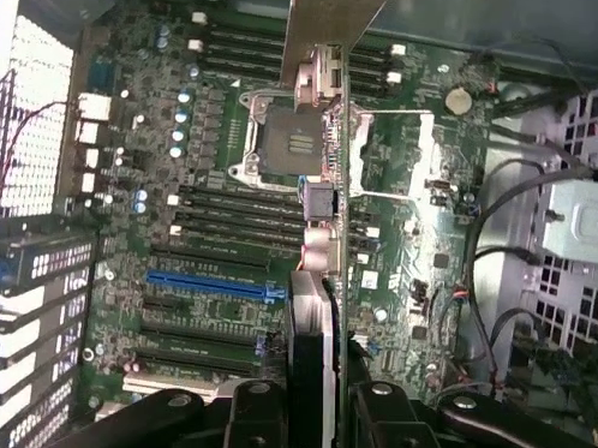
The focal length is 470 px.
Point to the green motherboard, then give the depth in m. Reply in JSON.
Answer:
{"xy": [205, 156], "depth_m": 0.355}

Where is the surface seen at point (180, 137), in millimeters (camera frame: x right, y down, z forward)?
(-88, -64, 347)

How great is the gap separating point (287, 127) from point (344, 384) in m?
0.264

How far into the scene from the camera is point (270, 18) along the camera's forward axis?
0.351m

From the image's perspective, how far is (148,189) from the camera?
0.358m

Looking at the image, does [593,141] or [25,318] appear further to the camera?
[593,141]

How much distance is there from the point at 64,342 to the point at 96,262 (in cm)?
6.3

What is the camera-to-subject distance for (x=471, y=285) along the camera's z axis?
0.365m

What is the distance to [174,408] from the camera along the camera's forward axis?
0.316 ft

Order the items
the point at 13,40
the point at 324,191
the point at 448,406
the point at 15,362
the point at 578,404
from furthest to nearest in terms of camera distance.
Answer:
1. the point at 578,404
2. the point at 15,362
3. the point at 13,40
4. the point at 324,191
5. the point at 448,406

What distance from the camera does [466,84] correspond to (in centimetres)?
36.2

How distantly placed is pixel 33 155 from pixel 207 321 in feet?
0.558

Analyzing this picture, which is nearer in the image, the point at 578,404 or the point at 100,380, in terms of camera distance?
the point at 578,404

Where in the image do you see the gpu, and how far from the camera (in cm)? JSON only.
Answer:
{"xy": [311, 330], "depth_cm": 12.3}

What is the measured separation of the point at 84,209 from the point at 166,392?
11.29 inches

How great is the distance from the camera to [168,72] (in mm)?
353

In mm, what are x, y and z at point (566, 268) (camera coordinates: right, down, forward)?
(197, 33, 352)

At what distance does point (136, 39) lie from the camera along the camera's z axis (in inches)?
13.79

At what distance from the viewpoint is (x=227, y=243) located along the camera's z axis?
361mm
